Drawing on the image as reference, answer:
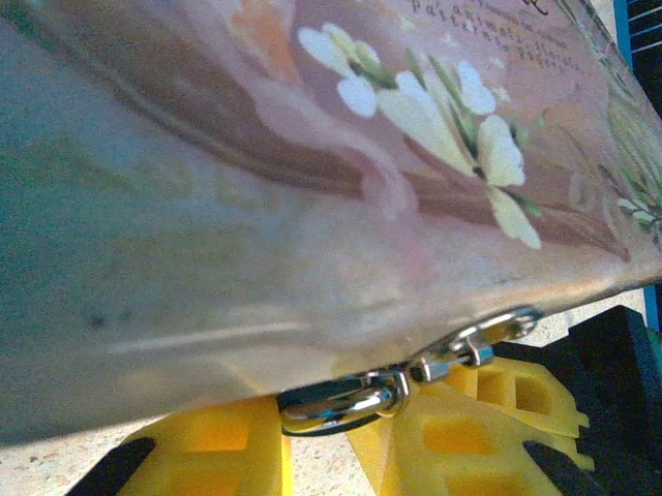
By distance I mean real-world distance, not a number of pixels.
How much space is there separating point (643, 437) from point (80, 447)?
183mm

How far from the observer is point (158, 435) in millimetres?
64

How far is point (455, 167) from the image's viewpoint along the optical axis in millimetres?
65

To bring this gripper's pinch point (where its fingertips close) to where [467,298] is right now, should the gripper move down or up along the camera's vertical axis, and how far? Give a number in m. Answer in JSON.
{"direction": "up", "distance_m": 0.027}

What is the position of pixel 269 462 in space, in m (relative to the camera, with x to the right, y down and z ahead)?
(-0.010, 0.036, 0.068)

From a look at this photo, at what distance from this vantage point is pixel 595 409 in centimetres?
11.6

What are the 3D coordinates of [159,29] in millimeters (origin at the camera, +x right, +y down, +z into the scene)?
(-20, -25, 46)

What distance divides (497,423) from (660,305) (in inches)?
24.26

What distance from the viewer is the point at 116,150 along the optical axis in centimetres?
4.1

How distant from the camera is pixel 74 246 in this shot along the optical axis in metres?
0.038

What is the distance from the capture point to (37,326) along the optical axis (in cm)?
3.6

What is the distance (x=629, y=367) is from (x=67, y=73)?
0.156m

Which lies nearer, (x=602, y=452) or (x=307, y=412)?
(x=307, y=412)

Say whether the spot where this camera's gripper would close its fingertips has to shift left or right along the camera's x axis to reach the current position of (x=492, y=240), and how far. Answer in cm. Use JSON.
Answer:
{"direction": "right", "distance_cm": 2.4}

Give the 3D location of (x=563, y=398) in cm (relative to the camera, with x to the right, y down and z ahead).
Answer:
(6.7, 4.3, 11.4)

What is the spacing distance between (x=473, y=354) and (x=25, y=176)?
0.066 meters

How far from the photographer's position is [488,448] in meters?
0.068

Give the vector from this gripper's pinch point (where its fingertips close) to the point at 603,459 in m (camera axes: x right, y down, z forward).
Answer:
(0.073, 0.024, 0.016)

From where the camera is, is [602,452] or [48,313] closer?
[48,313]

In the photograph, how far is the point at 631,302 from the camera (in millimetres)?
461

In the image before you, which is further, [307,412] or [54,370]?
[307,412]

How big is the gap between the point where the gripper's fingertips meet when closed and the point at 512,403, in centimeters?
5.7

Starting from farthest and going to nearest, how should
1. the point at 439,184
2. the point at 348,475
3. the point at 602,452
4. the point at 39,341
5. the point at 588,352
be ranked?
the point at 348,475, the point at 588,352, the point at 602,452, the point at 439,184, the point at 39,341

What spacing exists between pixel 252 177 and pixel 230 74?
0.013m

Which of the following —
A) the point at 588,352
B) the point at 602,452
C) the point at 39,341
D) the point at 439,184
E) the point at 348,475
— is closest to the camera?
the point at 39,341

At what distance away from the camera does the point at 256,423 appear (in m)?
0.069
